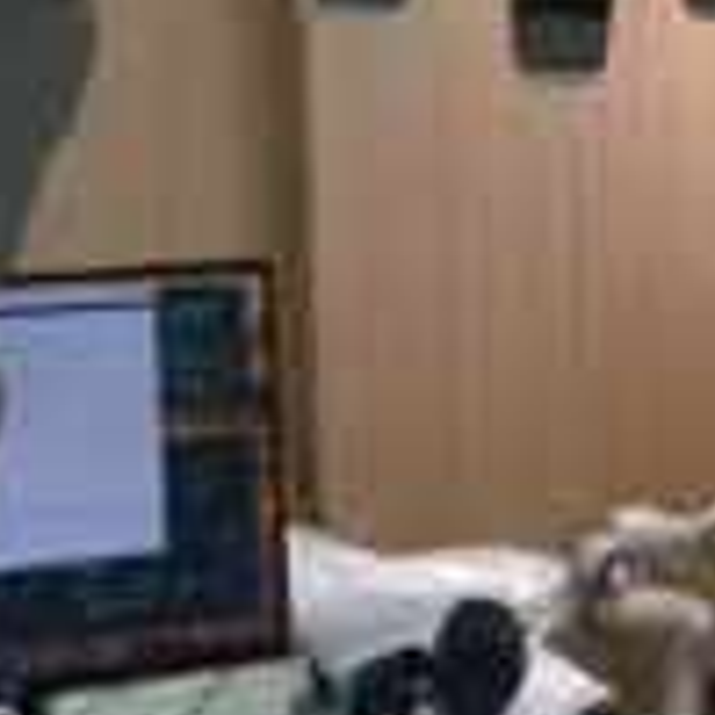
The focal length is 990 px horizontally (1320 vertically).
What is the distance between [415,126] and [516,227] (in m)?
0.361

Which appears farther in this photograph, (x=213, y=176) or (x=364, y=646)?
(x=213, y=176)

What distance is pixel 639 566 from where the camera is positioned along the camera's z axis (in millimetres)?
2734

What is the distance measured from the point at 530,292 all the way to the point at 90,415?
1914 millimetres

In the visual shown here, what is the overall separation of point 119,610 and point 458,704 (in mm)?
356

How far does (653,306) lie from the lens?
2925mm

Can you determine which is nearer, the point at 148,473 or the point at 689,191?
the point at 148,473

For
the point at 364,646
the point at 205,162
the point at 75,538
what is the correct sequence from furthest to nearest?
the point at 205,162
the point at 364,646
the point at 75,538

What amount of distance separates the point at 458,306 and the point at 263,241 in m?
0.553

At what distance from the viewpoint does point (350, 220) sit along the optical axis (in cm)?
263.9

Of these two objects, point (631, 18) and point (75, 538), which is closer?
point (75, 538)

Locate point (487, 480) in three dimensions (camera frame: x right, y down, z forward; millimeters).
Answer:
(366, 259, 2749)

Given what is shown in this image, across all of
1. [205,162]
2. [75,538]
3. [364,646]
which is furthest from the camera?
[205,162]

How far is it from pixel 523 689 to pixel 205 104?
190.0 centimetres

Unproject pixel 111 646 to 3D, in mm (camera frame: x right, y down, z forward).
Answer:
(-241, 218, 1030)

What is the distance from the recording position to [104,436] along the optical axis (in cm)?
104.8

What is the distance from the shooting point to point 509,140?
9.114ft

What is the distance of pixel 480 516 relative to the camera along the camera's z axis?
273.9 cm

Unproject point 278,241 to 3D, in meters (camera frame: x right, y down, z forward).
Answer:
(-0.211, -0.240, 2.802)

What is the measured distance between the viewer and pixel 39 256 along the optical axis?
2664 millimetres

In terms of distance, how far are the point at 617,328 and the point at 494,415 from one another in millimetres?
450

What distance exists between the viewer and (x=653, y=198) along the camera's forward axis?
9.611 feet

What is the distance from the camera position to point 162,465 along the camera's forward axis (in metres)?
1.052
